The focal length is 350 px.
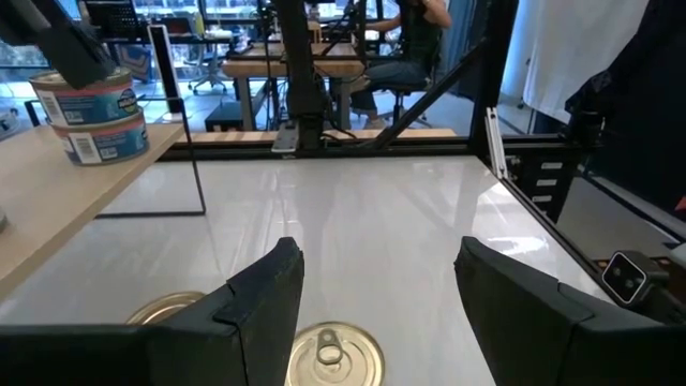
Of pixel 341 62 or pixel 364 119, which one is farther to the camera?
pixel 364 119

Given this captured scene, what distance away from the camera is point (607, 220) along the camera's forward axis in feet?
6.760

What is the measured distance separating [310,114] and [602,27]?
2.632m

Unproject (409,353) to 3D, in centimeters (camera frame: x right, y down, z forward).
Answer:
(6.1, 15.1, 33.4)

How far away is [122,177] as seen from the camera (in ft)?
1.101

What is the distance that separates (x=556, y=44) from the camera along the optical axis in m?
2.761

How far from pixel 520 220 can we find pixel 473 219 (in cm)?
7.3

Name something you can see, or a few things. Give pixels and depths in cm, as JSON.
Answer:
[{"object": "seated person", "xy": [413, 32], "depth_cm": 216.6}, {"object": "gold lid", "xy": [334, 355], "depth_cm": 28.4}]

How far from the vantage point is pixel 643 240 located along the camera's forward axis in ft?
6.187

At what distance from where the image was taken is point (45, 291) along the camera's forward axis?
407 mm

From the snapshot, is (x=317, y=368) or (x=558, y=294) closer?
(x=558, y=294)

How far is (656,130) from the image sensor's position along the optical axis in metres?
2.056

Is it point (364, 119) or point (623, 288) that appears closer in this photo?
point (623, 288)

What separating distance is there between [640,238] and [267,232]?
7.363 feet

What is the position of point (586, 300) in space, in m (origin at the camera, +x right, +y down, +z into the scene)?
(0.046, 0.020, 0.065)

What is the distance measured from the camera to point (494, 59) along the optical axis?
0.665m

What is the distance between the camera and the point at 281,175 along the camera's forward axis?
2.228 ft

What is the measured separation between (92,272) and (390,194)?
0.446 m
